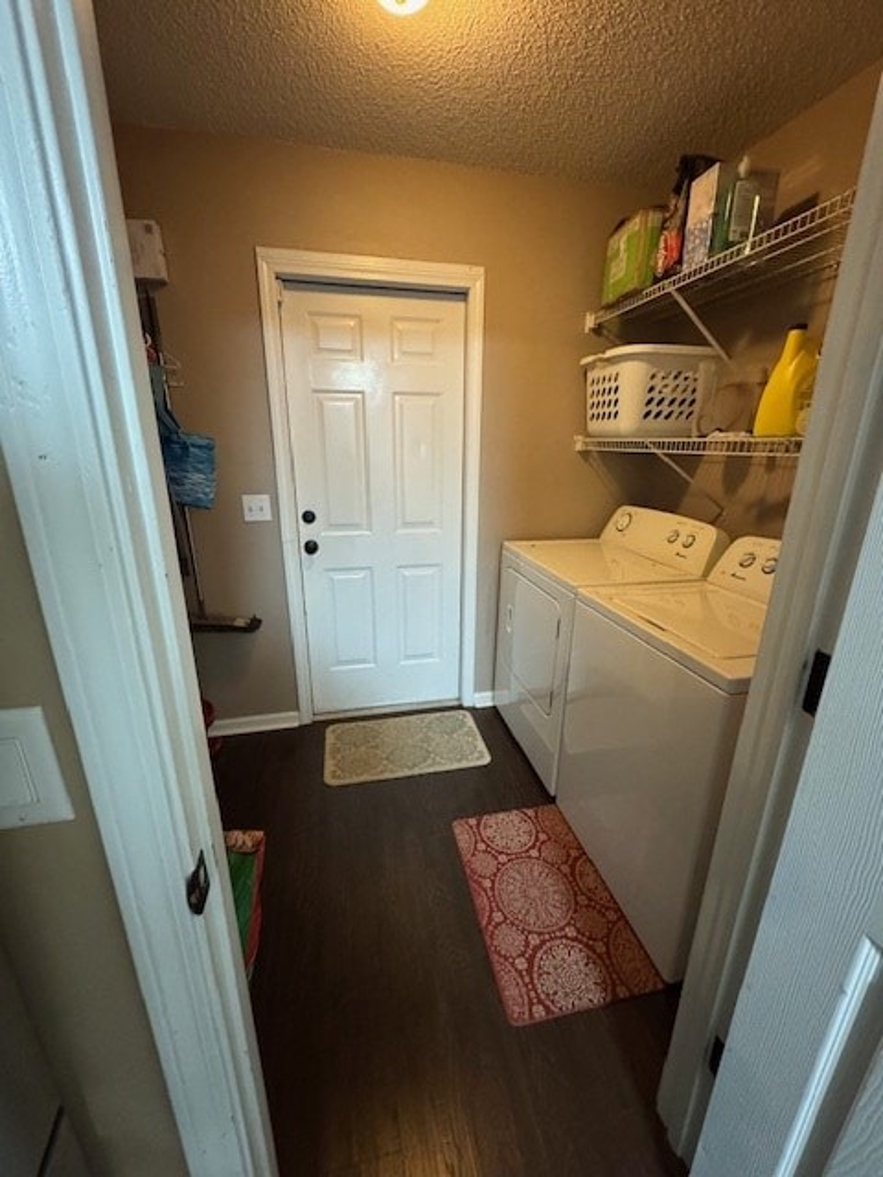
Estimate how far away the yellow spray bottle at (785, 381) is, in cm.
141.5
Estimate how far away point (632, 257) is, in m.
1.862
